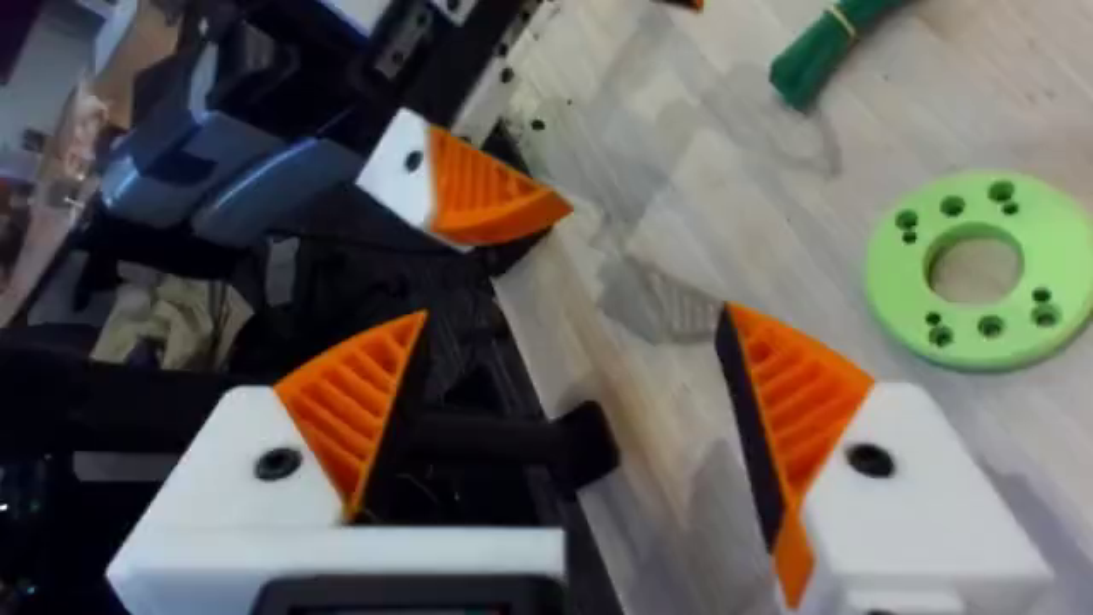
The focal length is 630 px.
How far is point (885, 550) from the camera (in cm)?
12.1
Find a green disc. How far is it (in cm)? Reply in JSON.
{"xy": [984, 204], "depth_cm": 28.0}
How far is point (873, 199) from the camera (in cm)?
32.9
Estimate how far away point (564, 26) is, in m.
0.50
